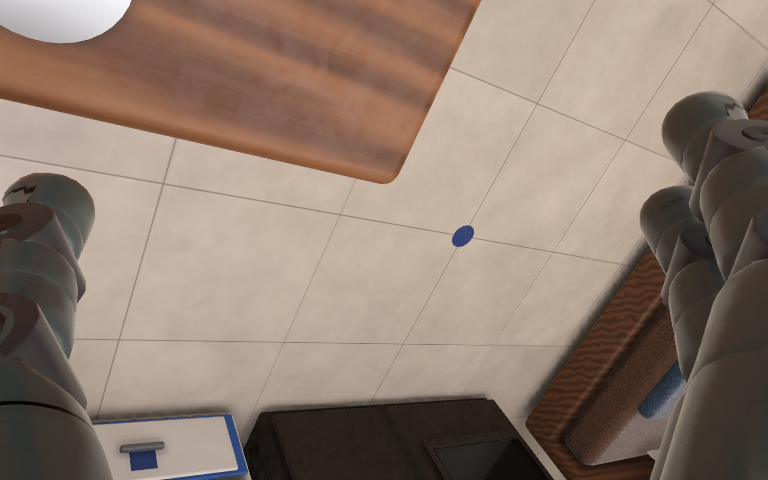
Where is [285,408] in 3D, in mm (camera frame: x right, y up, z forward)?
(-361, -618, 1988)

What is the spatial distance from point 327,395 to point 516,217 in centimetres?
96.9

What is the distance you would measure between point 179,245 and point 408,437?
3.835 feet

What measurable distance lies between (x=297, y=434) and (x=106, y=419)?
59.7 cm

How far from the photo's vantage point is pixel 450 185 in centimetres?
172.6

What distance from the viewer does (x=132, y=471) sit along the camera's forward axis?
148.2 cm

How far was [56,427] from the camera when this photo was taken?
6.6 centimetres

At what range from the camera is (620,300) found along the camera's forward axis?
245.9cm

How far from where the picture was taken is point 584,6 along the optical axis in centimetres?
156.3

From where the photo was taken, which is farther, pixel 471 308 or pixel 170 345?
pixel 471 308

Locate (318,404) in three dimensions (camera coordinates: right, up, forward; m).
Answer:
(-0.249, -0.626, 2.061)

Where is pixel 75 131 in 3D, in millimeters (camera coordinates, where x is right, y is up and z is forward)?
(-660, 232, 1159)

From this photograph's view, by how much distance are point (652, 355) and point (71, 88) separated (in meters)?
2.460

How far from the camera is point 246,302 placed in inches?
64.10

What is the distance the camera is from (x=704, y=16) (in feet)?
5.909

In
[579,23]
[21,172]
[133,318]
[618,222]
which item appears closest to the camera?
[21,172]

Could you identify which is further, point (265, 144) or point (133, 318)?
point (133, 318)

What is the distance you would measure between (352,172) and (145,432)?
54.52 inches

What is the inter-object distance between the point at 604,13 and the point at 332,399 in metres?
1.613

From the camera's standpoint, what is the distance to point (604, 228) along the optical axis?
2.241 m

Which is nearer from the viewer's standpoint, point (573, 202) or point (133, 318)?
point (133, 318)

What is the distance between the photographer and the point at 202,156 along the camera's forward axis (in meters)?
1.313

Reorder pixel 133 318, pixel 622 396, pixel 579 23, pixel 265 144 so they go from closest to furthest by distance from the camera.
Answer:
1. pixel 265 144
2. pixel 133 318
3. pixel 579 23
4. pixel 622 396
